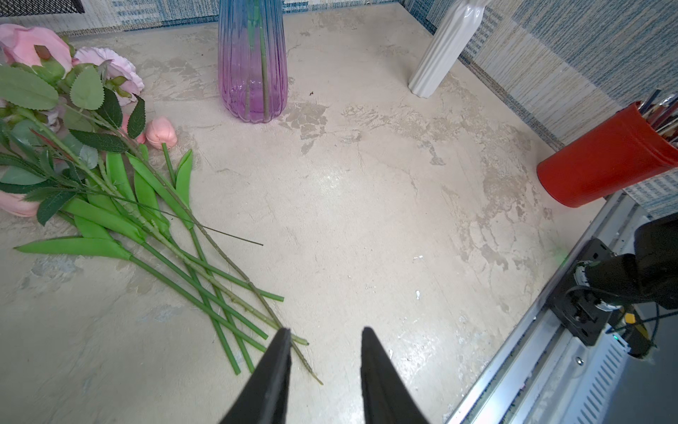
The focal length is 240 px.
Which is nearer the gripper: the pink flower at 88,55, or the large leaf at 88,87?
Options: the pink flower | the large leaf
the large leaf
10 in forward along the gripper axis — would that still leave it short of the stem at 135,259?
Options: No | Yes
No
Do we move right or left to line up with the stem at 135,259?
Options: right | left
left
